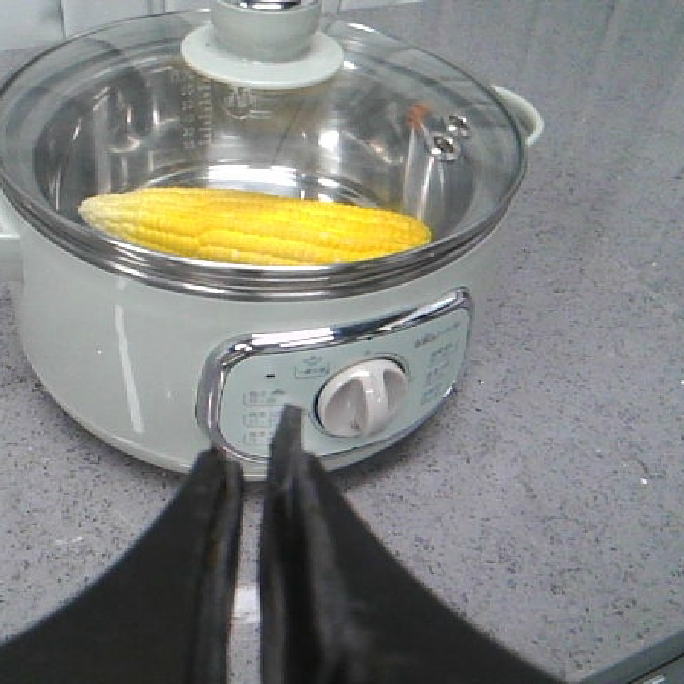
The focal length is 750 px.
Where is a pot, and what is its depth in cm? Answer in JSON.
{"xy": [174, 354], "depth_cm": 28.5}
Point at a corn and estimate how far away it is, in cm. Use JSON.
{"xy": [245, 228], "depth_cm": 36.2}
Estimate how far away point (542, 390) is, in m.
0.417
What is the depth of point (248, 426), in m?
0.298
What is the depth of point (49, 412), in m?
0.390
